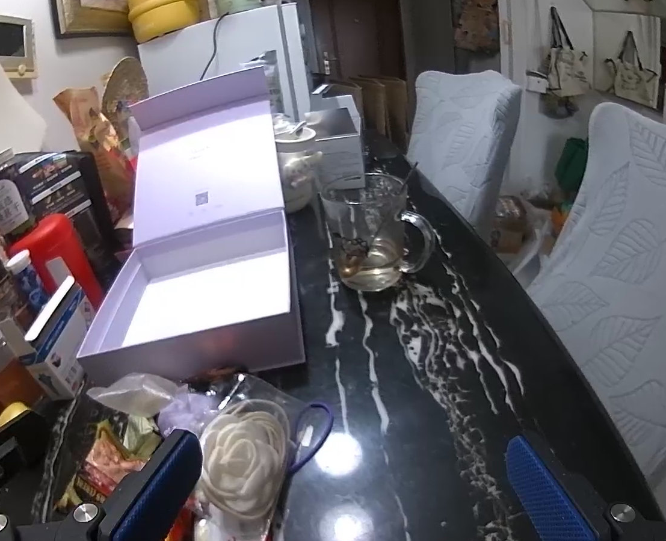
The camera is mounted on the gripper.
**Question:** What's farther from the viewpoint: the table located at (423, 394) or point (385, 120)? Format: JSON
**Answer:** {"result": "point (385, 120)"}

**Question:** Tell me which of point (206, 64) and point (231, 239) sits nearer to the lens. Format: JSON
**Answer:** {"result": "point (231, 239)"}

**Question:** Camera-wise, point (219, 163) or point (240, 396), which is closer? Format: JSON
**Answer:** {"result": "point (240, 396)"}

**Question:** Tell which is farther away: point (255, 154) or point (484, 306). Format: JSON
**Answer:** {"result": "point (255, 154)"}

